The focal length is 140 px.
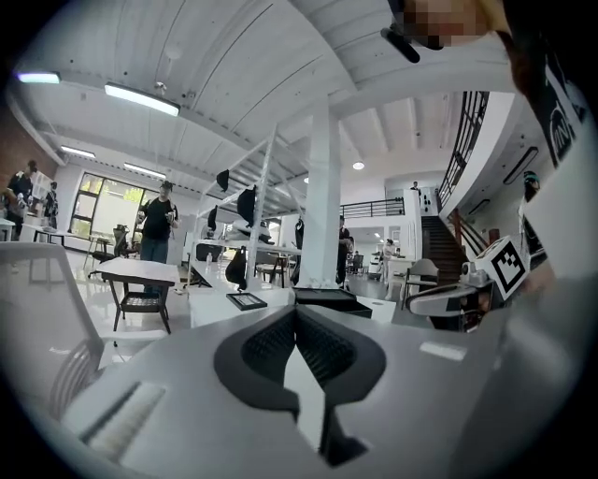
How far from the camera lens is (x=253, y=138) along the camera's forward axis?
224.6 cm

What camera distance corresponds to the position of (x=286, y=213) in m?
1.584

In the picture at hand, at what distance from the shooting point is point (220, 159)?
2.902 m

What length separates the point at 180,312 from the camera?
1529 millimetres

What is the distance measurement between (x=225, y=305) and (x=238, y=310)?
0.061 meters

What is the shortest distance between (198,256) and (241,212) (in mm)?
2234

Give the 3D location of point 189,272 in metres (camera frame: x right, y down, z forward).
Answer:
(-1.902, 0.645, 2.150)

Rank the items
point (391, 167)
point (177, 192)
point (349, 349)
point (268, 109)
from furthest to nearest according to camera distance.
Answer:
1. point (391, 167)
2. point (177, 192)
3. point (268, 109)
4. point (349, 349)

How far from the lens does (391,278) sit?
2.305 metres

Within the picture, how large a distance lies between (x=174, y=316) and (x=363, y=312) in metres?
2.234

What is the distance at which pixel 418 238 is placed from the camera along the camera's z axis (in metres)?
2.039

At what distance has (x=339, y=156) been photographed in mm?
1302

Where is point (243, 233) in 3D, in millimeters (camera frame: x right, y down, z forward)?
(-469, -32, 1236)

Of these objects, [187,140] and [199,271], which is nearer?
[199,271]

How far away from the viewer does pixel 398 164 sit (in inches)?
190.54

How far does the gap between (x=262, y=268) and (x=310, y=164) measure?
1.523 metres

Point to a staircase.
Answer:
(440, 244)

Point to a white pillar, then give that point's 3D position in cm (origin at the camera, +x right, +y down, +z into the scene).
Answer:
(321, 205), at (21.5, -25.5, 110.8)

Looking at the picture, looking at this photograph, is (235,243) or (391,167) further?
(391,167)
